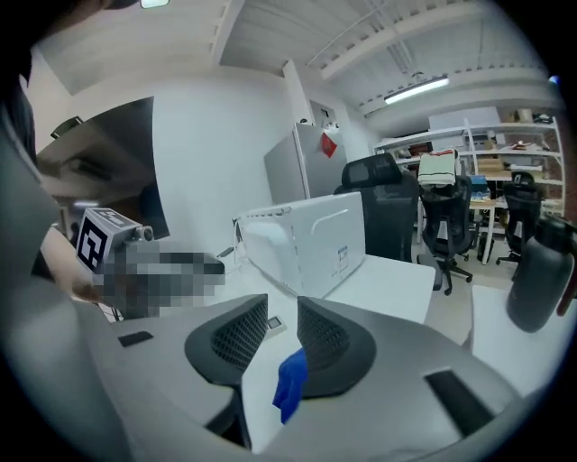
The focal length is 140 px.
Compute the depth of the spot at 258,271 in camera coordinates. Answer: About 586 mm
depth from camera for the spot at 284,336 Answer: About 259 mm
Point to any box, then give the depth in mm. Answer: 311,239, 294 mm
